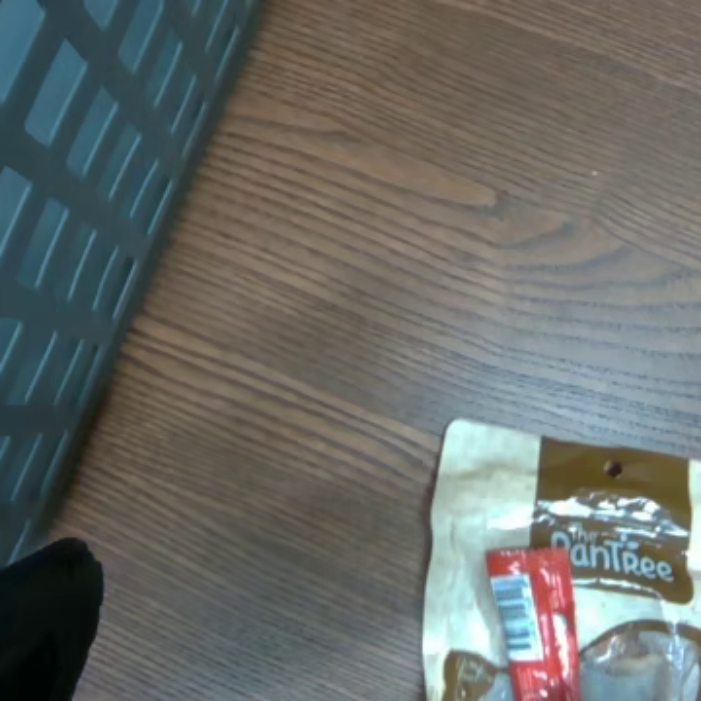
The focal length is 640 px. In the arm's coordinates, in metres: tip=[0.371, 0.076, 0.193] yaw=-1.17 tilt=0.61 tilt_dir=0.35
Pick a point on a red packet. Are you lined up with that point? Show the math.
Red packet: at (528, 573)
Spot straight below the gripper: (403, 489)
Offset right in the image ~ 0.056 m
Offset up in the image ~ -0.035 m
Image right, in the arm's axes = (cos(yaw), sin(yaw)) = (cos(-1.17), sin(-1.17)) = (0.390, -0.921)
Image up, in the arm's axes = (-sin(yaw), cos(yaw)) = (0.921, 0.390)
Move = offset right * image right + offset up * image up = 0.056 * (0.390, -0.921) + (-0.035) * (0.921, 0.390) = (-0.010, -0.065) m
New position = tip + move = (0.371, 0.076) + (-0.010, -0.065) = (0.361, 0.011) m
Length of the move = sqrt((-0.010)**2 + (-0.065)**2) = 0.066 m
Lined up (within 0.02 m)? 0.066 >= 0.02, so no
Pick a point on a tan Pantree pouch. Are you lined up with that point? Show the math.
Tan Pantree pouch: at (659, 518)
Spot straight below the gripper: (403, 489)
Offset right in the image ~ 0.116 m
Offset up in the image ~ -0.012 m
Image right, in the arm's axes = (cos(yaw), sin(yaw)) = (cos(-1.17), sin(-1.17)) = (0.390, -0.921)
Image up, in the arm's axes = (-sin(yaw), cos(yaw)) = (0.921, 0.390)
Move = offset right * image right + offset up * image up = 0.116 * (0.390, -0.921) + (-0.012) * (0.921, 0.390) = (0.034, -0.112) m
New position = tip + move = (0.371, 0.076) + (0.034, -0.112) = (0.405, -0.036) m
Length of the move = sqrt(0.034**2 + (-0.112)**2) = 0.117 m
Lined up (within 0.02 m)? 0.117 >= 0.02, so no
